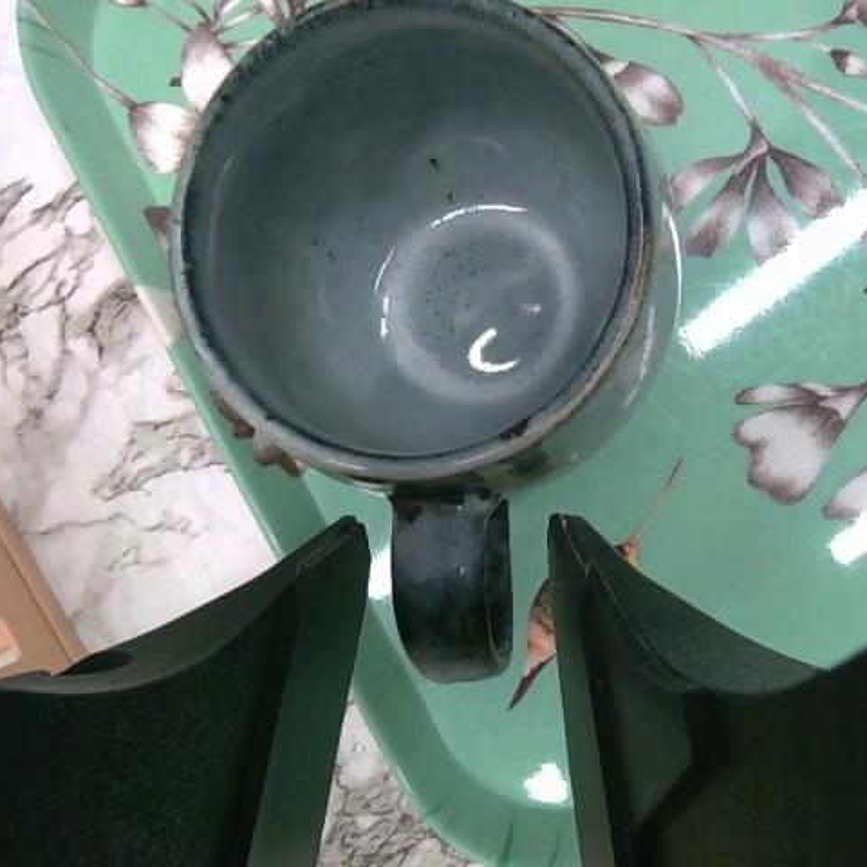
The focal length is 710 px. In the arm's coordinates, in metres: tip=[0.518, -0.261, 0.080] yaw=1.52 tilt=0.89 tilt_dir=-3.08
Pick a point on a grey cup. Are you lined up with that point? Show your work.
Grey cup: pixel (425, 239)
Spot straight below the gripper: (456, 530)
Gap right in the picture ≈ -0.006 m
Gap up in the picture ≈ 0.062 m
Picture right, in the arm's axes = (cos(yaw), sin(yaw)) = (cos(1.52), sin(1.52)) = (0.051, 0.999)
Picture up, in the arm's axes = (-sin(yaw), cos(yaw)) = (-0.999, 0.051)
Move = gap right × picture right + gap up × picture up = -0.006 × (0.051, 0.999) + 0.062 × (-0.999, 0.051) = (-0.062, -0.003) m
Goal = tip + move = (0.518, -0.261) + (-0.062, -0.003) = (0.456, -0.264) m
Distance to move = √((-0.062)² + (-0.003)²) = 0.062 m
Lined up (within 0.02 m)? 0.062 ≥ 0.02, so no
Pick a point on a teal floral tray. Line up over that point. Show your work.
Teal floral tray: pixel (855, 407)
Spot straight below the gripper: (456, 530)
Gap right in the picture ≈ 0.098 m
Gap up in the picture ≈ 0.029 m
Picture right, in the arm's axes = (cos(yaw), sin(yaw)) = (cos(1.52), sin(1.52)) = (0.051, 0.999)
Picture up, in the arm's axes = (-sin(yaw), cos(yaw)) = (-0.999, 0.051)
Move = gap right × picture right + gap up × picture up = 0.098 × (0.051, 0.999) + 0.029 × (-0.999, 0.051) = (-0.024, 0.099) m
Goal = tip + move = (0.518, -0.261) + (-0.024, 0.099) = (0.494, -0.162) m
Distance to move = √((-0.024)² + 0.099²) = 0.102 m
Lined up already (within 0.02 m)? 0.102 ≥ 0.02, so no
